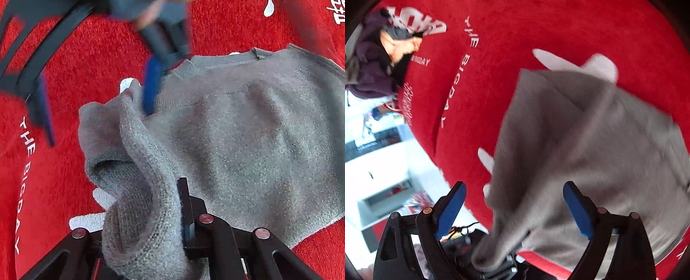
Could you tell me how far apart the red printed cloth at <81, 54> and the surface at <307, 22> really are? Use a full sentence. The straight-line distance between the red printed cloth at <81, 54> and the surface at <307, 22> is 49.6cm.
Verify: the small grey knit sweater at <257, 142> has smaller depth from the camera than the red printed cloth at <81, 54>. Yes.
From this vantage point, how far off is the surface at <222, 195>? Use a full sentence. Relative to the camera, the surface at <222, 195> sits at a depth of 14.8cm.
Check: the surface at <145, 273> nearer than 12cm to camera? Yes.
How far back from the lens is the surface at <307, 22>? Use a full sentence. The camera sees the surface at <307, 22> at a depth of 27.0cm.
